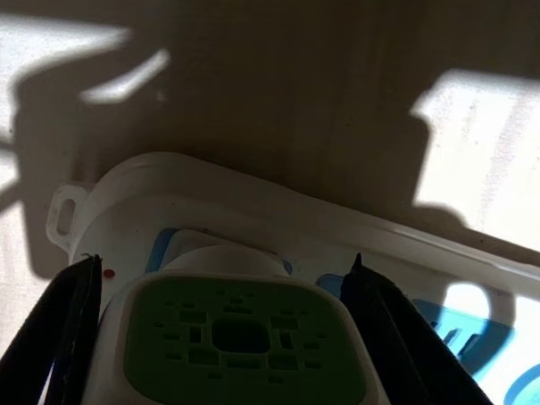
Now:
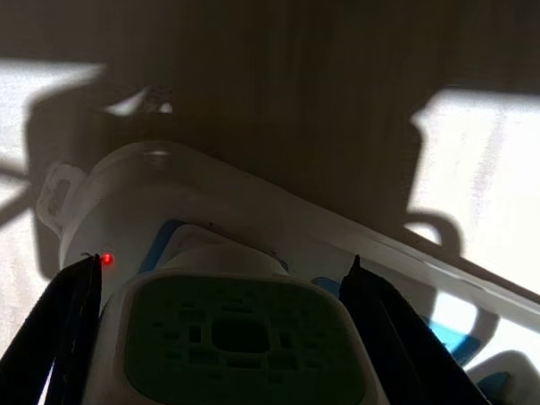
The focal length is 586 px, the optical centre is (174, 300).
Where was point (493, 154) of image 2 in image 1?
out of view
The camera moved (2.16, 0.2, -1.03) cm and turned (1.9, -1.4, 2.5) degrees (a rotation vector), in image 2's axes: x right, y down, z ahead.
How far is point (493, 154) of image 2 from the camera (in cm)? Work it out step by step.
Same point in image 1: out of view, so can't triangulate
Estimated depth ≈ 17.9 cm
